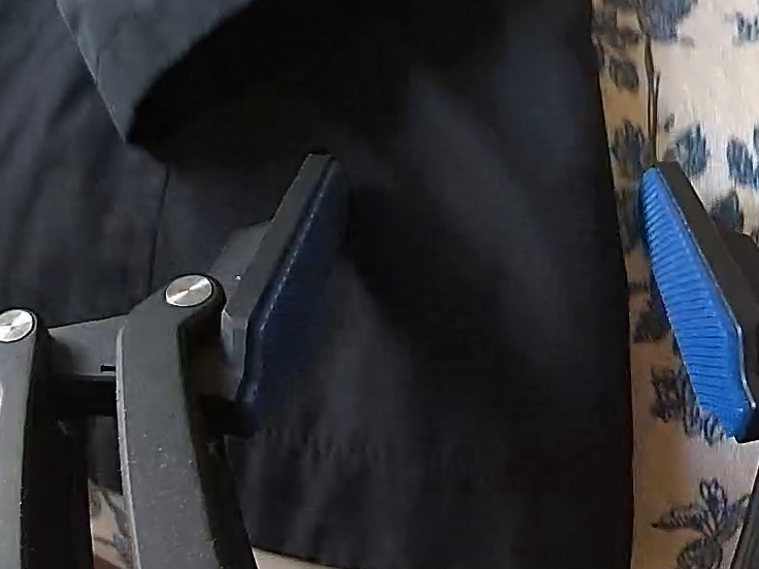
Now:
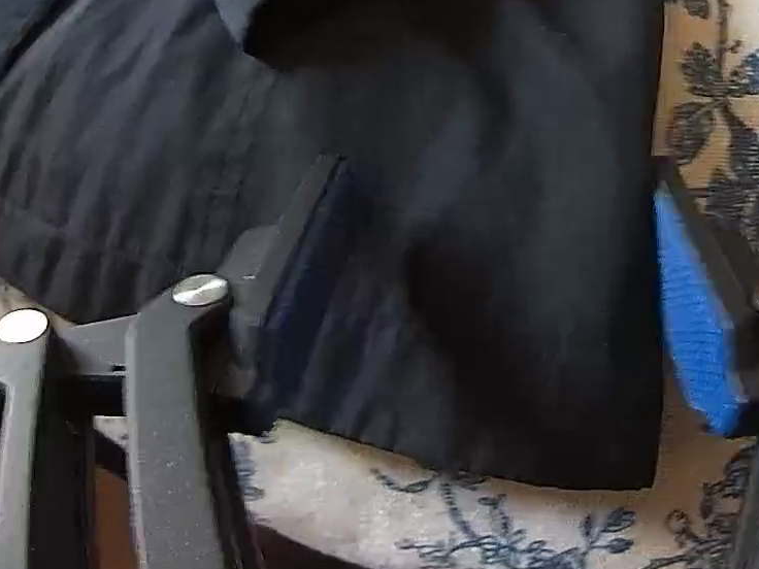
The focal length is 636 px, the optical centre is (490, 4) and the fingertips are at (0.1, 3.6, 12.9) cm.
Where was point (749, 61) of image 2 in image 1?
[683, 140]
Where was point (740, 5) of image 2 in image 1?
[671, 74]
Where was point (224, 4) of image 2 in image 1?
[104, 88]
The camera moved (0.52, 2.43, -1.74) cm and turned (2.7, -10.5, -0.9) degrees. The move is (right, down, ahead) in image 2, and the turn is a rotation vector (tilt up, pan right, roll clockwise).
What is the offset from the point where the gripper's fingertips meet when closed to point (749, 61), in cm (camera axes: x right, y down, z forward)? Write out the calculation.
In image 1: (683, 140)
Lens distortion: large, but it mostly cancels out here
With the camera's turn undone = (683, 140) rotated by (-2.7, 10.5, 0.9) degrees = (820, 188)
Disparity in y = 188 − 61 = 127 px
Pixels from centre = 188 − 4 = 184 px
Depth = (focal length × move down − pixels from centre × move ahead) / disparity = (636 × 2.43 − 184 × (-1.74)) / 127 = (1545.48 − (-320.16)) / 127 = 1865.64 / 127 = 14.7 cm
Right of the camera ≈ 6.4 cm
Down from the camera ≈ 1.4 cm
Offset = (right, down, depth) − fingertips = (6.4, 1.4, 14.7) − (0.1, 3.6, 12.9) = (6.3, -2.2, 1.8) cm
Would closing now pinch that exact spot? no
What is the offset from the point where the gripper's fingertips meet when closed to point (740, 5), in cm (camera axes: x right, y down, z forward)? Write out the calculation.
In image 1: (671, 74)
Lens distortion: small
With the camera's turn undone = (671, 74) rotated by (-2.7, 10.5, 0.9) degrees = (806, 115)
Disparity in y = 115 − 5 = 110 px
Pixels from centre = 115 − 4 = 111 px
Depth = (focal length × move down − pixels from centre × move ahead) / disparity = (636 × 2.43 − 111 × (-1.74)) / 110 = (1545.48 − (-193.14)) / 110 = 1738.62 / 110 = 15.8 cm
Right of the camera ≈ 6.6 cm
Down from the camera ≈ 0.0 cm
Offset = (right, down, depth) − fingertips = (6.6, 0.0, 15.8) − (0.1, 3.6, 12.9) = (6.5, -3.6, 2.9) cm
Would closing now pinch that exact spot? no
